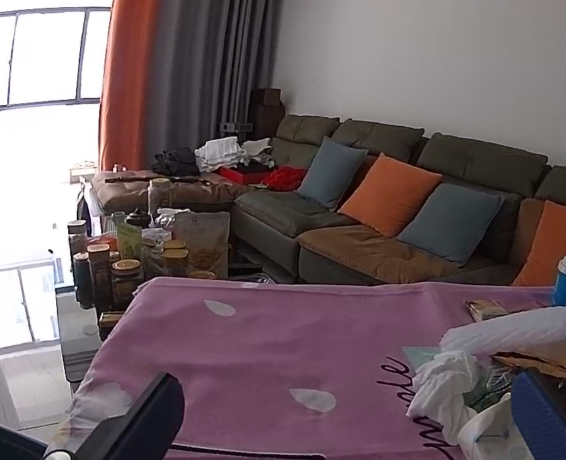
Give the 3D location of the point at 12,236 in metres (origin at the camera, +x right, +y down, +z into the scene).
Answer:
(-2.227, 0.009, 2.784)

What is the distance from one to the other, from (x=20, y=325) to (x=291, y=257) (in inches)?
55.29

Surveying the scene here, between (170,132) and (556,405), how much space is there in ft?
12.732

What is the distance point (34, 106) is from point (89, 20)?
971mm

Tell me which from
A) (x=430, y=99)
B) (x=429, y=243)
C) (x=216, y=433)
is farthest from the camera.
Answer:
(x=430, y=99)

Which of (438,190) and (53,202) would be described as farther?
(53,202)

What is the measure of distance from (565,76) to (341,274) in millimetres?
1427

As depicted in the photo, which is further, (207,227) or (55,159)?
(55,159)

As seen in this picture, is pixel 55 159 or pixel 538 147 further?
pixel 55 159

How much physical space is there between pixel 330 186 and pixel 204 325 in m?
1.973

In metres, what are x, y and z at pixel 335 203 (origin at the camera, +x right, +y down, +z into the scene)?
(0.290, -0.149, 2.258)

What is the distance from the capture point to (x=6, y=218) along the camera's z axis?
3192 millimetres

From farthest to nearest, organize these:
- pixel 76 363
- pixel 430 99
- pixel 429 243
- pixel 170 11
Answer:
pixel 170 11, pixel 430 99, pixel 429 243, pixel 76 363

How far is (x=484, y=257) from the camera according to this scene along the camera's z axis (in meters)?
1.574

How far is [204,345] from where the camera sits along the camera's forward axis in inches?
13.89

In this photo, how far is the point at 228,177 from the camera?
2819 mm

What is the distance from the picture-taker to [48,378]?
4.340 feet

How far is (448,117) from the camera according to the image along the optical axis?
2.134 metres

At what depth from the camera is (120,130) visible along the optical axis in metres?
3.408

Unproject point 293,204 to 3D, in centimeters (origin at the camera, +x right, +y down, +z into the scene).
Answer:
(5.8, -13.9, 225.7)

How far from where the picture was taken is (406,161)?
2.166m

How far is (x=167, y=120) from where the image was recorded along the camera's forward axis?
361.4cm

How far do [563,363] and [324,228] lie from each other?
167.1 cm
